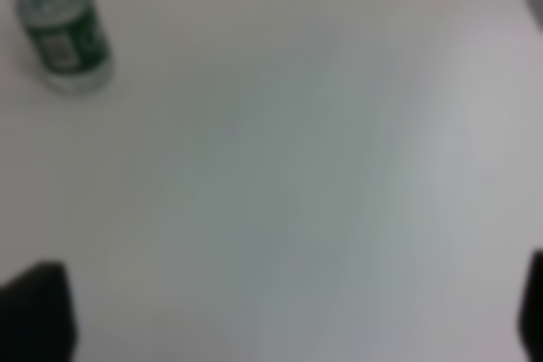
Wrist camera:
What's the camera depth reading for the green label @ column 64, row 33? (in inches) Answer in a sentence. It's roughly 16.9 inches from the lens.
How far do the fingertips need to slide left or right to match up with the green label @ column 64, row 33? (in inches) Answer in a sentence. That's 6.6 inches left.
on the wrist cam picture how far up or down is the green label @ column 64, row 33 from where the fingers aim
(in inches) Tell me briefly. About 0.3 inches up.
